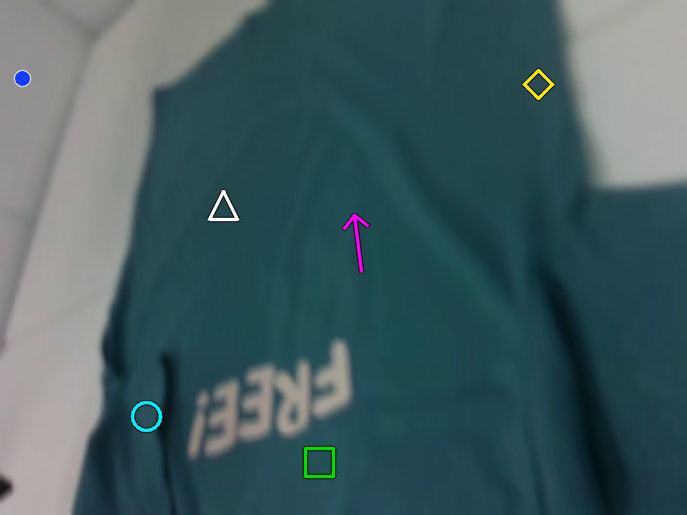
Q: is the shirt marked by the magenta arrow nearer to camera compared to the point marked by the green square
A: No.
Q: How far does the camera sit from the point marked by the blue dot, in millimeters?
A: Roughly 1075mm.
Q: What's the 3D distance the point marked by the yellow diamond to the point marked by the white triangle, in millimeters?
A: Roughly 332mm.
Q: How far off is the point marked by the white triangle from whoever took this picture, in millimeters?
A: Roughly 632mm.
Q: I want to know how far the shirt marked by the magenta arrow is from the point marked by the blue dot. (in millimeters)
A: Roughly 842mm.
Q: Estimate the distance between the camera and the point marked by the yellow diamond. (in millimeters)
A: Roughly 410mm.
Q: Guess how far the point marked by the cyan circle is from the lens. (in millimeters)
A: Roughly 583mm.
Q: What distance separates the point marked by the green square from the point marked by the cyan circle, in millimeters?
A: Roughly 232mm.
